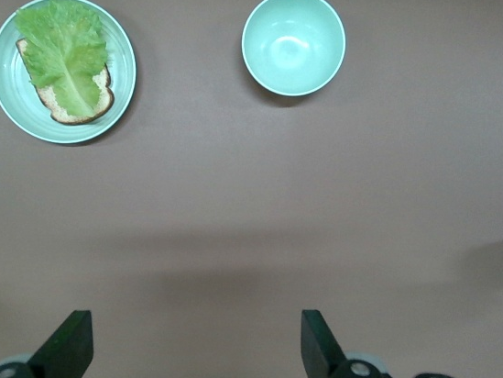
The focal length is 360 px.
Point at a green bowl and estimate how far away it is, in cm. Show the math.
Position in the image: (293, 38)
Edge pixels: (242, 43), (344, 43)
Size in the image = 344 - 242 = 102 px
Physical size ≈ 13.5 cm
Distance = focal length · physical size / size in the image = 360 · 13.5 / 102 = 47.6 cm
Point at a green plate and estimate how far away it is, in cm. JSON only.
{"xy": [14, 92], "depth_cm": 49.8}
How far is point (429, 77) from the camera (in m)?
0.52
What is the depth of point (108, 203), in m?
0.53
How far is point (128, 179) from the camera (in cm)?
52.4
